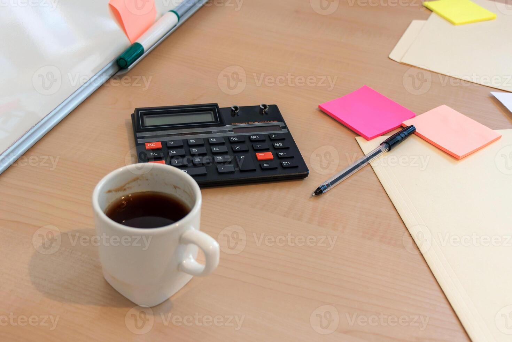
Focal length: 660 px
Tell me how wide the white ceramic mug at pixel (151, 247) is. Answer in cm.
approximately 7.6 cm
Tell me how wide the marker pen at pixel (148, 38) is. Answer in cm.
approximately 1.6 cm
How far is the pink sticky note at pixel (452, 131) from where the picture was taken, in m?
approximately 0.653 m
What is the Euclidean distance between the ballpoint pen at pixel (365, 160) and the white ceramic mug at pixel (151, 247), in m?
approximately 0.245 m
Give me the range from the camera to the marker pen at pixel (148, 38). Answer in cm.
approximately 69.6 cm
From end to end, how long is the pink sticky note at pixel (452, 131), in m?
approximately 0.093 m
